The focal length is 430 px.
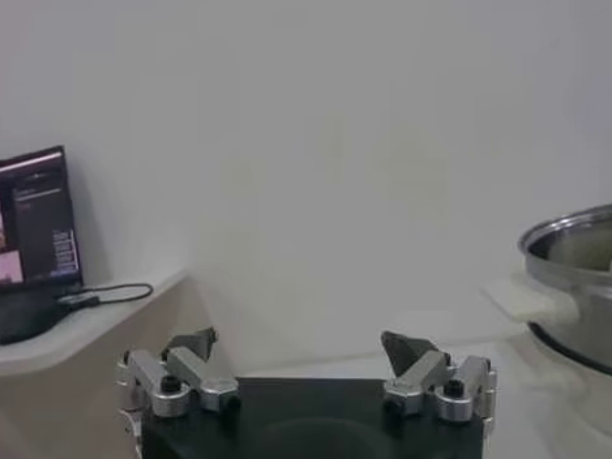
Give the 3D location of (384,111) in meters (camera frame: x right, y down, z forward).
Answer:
(0.124, -0.189, 0.695)

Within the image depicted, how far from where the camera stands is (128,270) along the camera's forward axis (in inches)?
31.28

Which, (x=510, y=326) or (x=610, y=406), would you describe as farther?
(x=510, y=326)

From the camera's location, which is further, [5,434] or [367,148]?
[5,434]

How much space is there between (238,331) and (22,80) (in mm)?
624

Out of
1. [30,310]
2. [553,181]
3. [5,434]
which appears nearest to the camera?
[30,310]

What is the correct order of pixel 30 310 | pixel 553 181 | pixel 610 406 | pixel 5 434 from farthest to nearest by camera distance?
pixel 5 434 → pixel 553 181 → pixel 30 310 → pixel 610 406

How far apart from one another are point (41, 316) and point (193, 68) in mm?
463

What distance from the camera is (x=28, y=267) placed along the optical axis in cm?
76.6

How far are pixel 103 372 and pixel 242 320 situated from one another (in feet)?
1.039

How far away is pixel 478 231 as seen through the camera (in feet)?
2.285

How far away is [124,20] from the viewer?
0.738 meters

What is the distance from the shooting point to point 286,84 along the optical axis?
0.712m

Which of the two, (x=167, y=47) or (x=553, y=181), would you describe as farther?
(x=167, y=47)

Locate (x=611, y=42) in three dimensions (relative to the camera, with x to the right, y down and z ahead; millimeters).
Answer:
(440, -270, 640)

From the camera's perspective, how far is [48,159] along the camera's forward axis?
75.6 centimetres

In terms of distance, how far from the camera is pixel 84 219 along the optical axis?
2.610 feet

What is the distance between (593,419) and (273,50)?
639 mm

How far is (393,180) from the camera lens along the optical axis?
706mm

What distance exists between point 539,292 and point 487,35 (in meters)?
0.471

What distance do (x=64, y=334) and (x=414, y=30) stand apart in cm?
65.4

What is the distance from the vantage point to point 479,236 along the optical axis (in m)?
0.697

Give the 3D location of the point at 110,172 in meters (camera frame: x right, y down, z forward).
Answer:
(-0.363, -0.105, 0.777)
